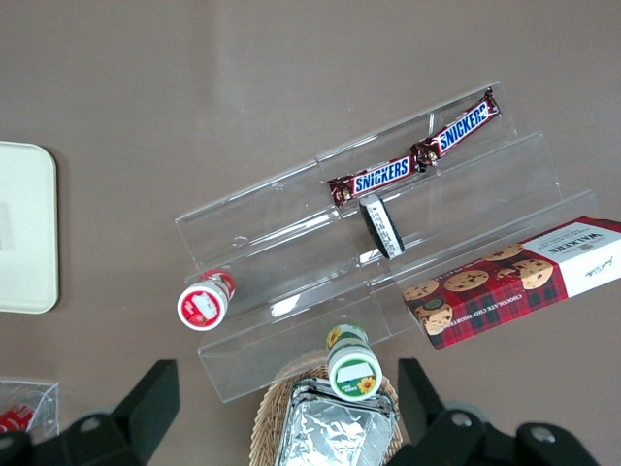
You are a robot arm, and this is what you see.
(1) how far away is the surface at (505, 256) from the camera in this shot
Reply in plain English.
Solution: Roughly 413 millimeters from the viewpoint.
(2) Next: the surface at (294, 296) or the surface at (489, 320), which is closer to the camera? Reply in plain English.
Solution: It looks like the surface at (489, 320) is nearer.
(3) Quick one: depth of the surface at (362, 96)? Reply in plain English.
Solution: The depth is 559 millimeters.
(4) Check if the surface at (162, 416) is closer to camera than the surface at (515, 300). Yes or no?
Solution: yes
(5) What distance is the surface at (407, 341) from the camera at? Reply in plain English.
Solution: I'd estimate 617 millimeters.
